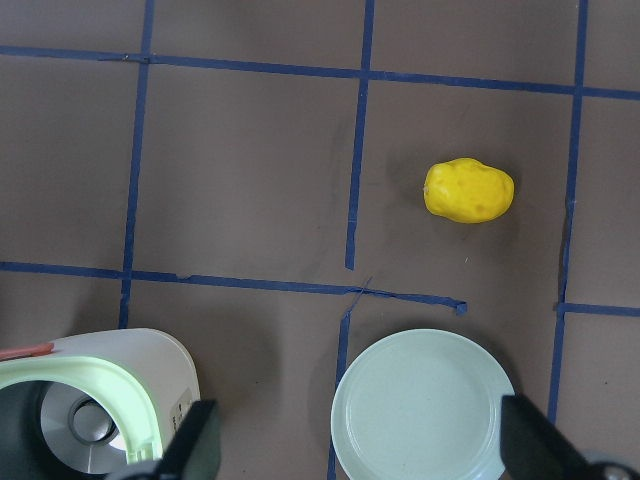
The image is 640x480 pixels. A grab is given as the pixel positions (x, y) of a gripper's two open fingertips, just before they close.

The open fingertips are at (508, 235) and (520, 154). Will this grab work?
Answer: No

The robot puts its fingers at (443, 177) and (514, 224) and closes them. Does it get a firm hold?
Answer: No

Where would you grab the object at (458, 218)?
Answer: [[463, 233], [468, 151]]

